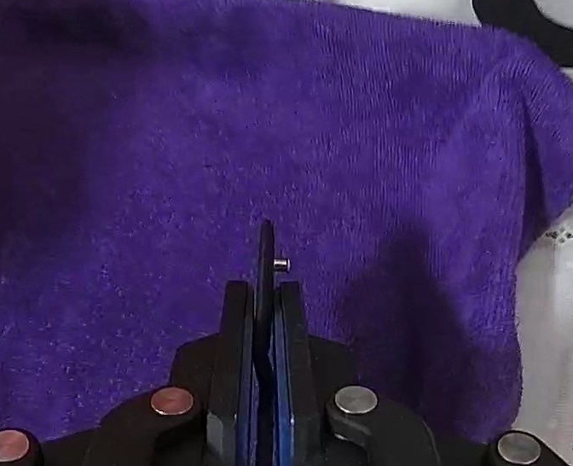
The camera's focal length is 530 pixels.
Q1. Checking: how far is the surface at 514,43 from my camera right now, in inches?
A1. Somewhere near 5.6 inches.

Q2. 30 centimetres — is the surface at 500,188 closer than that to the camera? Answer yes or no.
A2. Yes.

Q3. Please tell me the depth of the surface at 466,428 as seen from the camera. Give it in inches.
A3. Estimated at 4.5 inches.

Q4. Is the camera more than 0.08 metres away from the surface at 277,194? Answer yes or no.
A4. Yes.

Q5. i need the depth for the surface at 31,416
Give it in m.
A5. I'd say 0.152 metres.

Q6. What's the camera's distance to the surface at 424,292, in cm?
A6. It's roughly 14.8 centimetres from the lens.

